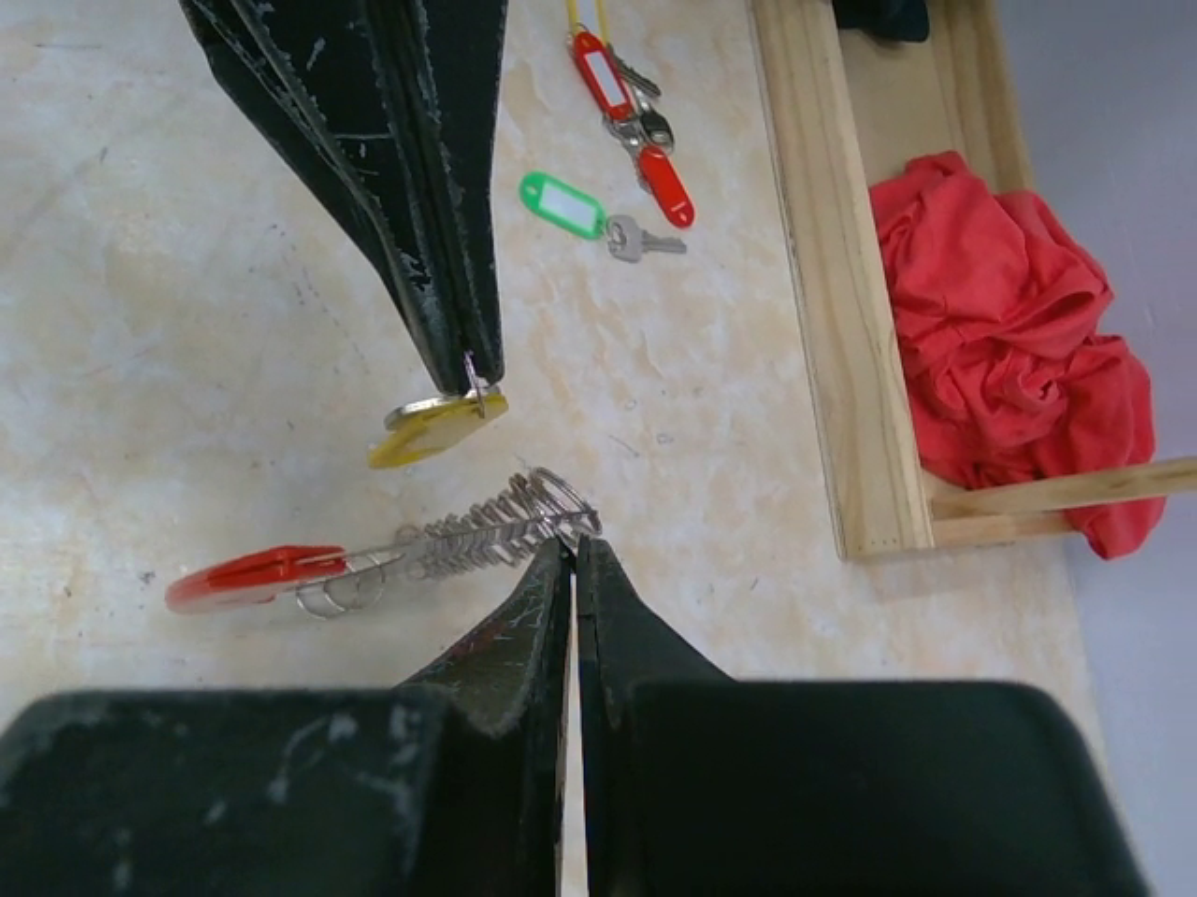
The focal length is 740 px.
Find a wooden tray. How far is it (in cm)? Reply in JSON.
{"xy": [814, 281], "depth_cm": 43.9}
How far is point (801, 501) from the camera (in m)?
0.417
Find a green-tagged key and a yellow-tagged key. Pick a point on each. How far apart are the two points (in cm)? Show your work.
Green-tagged key: at (562, 202), depth ≈ 36.4 cm
Yellow-tagged key: at (431, 430), depth ≈ 15.2 cm
Offset across the image ≈ 12.2 cm
Depth offset = 36.4 - 15.2 = 21.2 cm
Straight-line distance = sqrt(offset across the image^2 + depth offset^2) = sqrt(12.2^2 + 21.2^2) = 24.5 cm
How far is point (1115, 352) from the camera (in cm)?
47.1
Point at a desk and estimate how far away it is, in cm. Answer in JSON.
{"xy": [150, 374], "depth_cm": 25.2}
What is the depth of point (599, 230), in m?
0.374
